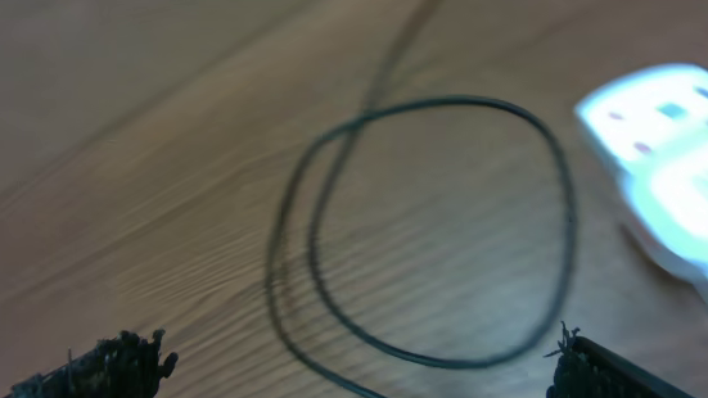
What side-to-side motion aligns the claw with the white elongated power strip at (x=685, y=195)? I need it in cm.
It comes to 13.6 cm to the right.

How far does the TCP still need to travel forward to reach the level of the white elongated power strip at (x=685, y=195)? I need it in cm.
That'd be 8.8 cm.

